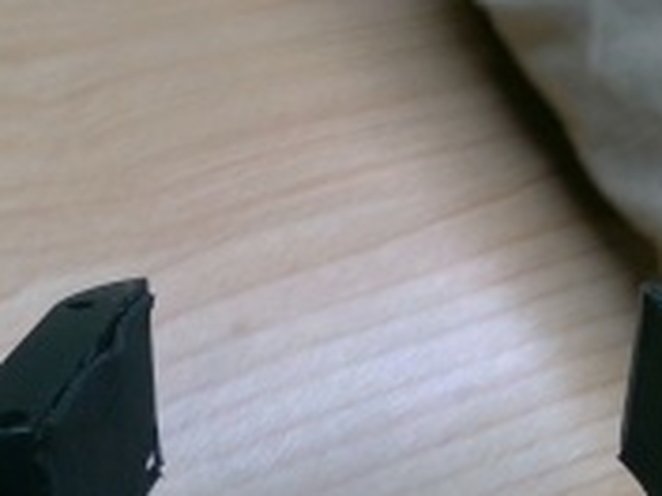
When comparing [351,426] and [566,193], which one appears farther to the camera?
[566,193]

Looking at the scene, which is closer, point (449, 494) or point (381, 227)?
point (449, 494)

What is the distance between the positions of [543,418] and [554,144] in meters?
0.074

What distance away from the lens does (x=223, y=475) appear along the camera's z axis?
13.6 centimetres

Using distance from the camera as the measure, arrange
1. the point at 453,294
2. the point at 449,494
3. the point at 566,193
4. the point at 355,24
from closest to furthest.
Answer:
the point at 449,494 < the point at 453,294 < the point at 566,193 < the point at 355,24

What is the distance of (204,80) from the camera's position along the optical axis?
19.4 centimetres

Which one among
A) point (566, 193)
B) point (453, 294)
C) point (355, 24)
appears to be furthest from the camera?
point (355, 24)

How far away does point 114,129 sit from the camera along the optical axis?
18.0cm

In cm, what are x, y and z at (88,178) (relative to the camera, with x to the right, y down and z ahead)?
(-5.1, -1.4, 17.1)

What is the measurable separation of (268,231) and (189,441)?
4.9 cm

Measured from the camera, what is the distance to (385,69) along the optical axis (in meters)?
0.206

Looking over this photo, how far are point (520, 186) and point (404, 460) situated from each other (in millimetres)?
75

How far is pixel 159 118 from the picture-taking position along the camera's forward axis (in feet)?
0.605

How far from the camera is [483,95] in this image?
0.205 metres

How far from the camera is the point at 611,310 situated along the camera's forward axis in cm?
17.1

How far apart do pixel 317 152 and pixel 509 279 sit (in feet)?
0.167

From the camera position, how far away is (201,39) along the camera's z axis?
203 millimetres

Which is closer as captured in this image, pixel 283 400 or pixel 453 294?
pixel 283 400

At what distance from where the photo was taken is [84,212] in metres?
0.165

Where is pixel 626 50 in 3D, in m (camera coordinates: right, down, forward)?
(0.058, -0.039, 0.164)

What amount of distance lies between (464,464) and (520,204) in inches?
2.58

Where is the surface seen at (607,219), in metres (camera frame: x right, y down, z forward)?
(0.062, -0.006, 0.186)

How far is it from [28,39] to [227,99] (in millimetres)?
50
